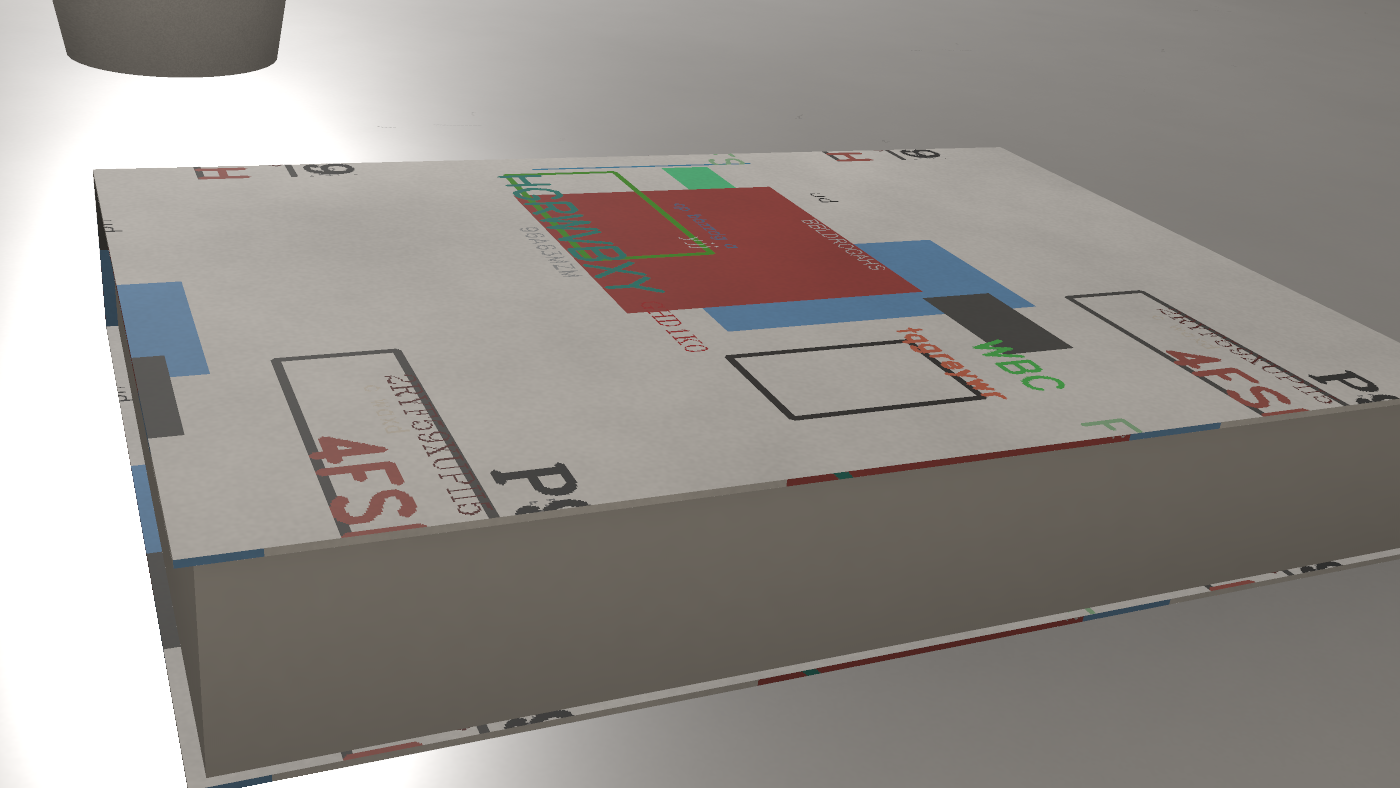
Relative to the spot at (600,642), the spot at (124,538) is further back by 2.8 cm.
The estimated depth of the spot at (453,285) from the camera is 21.3 cm.
The image puts the book at (688,431) at a depth of 17.7 cm.
Weighing the spot at (266,606) against the spot at (1283,447) for camera distance, the nearer is the spot at (266,606).
The real-world distance between the book at (688,431) and the spot at (1139,757) is approximately 6.9 cm.
From the camera's viewpoint, the closer of the spot at (1296,479) and the spot at (1139,757) is the spot at (1139,757).
